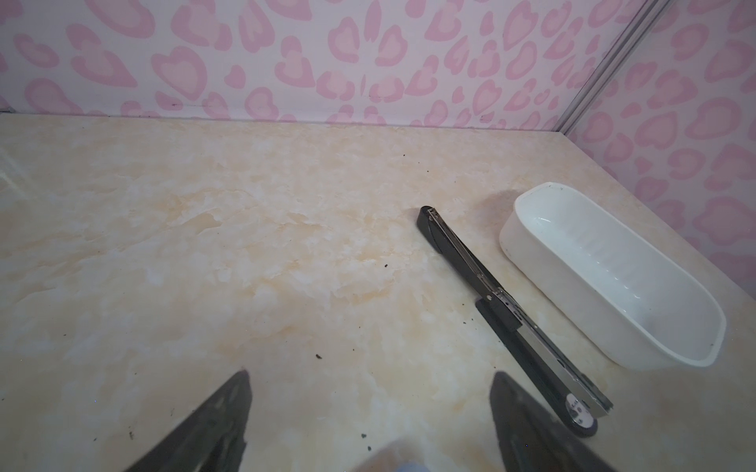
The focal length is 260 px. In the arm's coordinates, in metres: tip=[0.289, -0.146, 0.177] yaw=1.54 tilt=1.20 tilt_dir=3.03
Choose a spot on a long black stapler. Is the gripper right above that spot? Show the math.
Long black stapler: pixel (576, 399)
Where the gripper would land: (323, 445)
Offset right in the image ≈ 0.247 m
Offset up in the image ≈ 0.035 m
Image right, in the arm's axes = (cos(yaw), sin(yaw)) = (cos(1.54), sin(1.54)) = (0.031, 1.000)
Image up, in the arm's axes = (-sin(yaw), cos(yaw)) = (-1.000, 0.031)
Move = offset right × image right + offset up × image up = 0.247 × (0.031, 1.000) + 0.035 × (-1.000, 0.031) = (-0.027, 0.248) m
Goal = tip + move = (0.289, -0.146) + (-0.027, 0.248) = (0.262, 0.102) m
Distance to move = √((-0.027)² + 0.248²) = 0.249 m
Lined up (within 0.02 m)? 0.249 ≥ 0.02, so no
